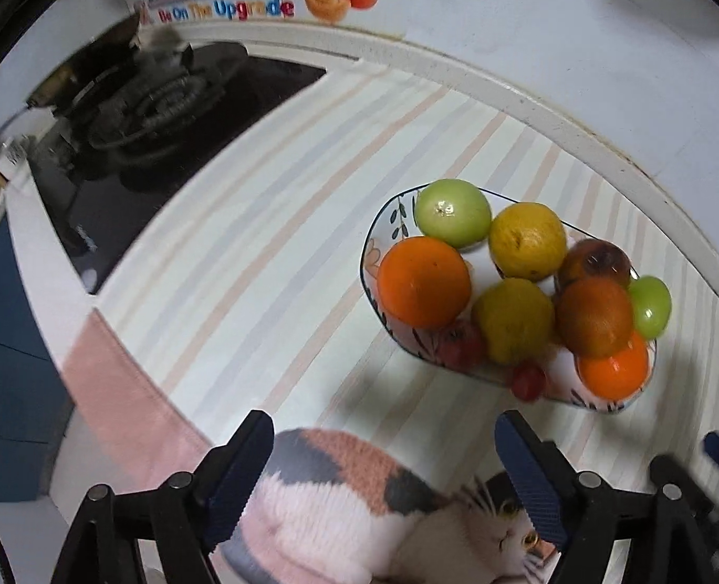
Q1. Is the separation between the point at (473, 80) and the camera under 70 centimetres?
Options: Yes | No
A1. Yes

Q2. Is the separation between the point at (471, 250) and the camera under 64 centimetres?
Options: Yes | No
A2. Yes

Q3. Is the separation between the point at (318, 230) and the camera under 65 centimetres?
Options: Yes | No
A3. Yes

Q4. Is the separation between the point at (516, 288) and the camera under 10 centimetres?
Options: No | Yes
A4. No

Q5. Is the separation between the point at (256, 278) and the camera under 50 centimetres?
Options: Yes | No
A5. Yes

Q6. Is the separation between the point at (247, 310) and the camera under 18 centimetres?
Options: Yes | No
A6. No

